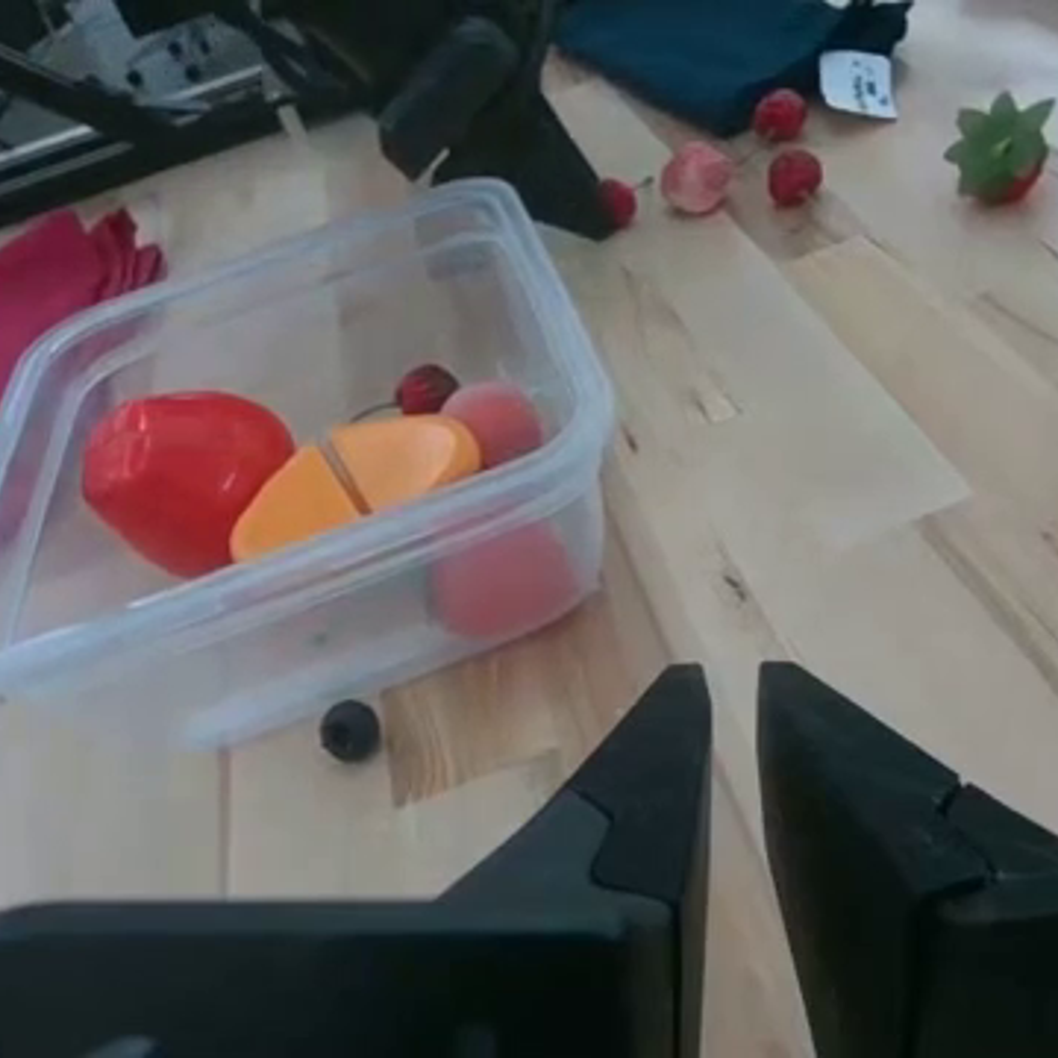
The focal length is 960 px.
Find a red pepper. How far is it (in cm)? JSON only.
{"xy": [183, 454], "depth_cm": 27.8}
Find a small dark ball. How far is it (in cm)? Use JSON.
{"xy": [348, 730], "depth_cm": 24.8}
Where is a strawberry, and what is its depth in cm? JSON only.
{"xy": [797, 166], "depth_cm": 40.1}
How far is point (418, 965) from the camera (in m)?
0.035
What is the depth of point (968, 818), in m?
0.068
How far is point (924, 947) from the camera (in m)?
0.062
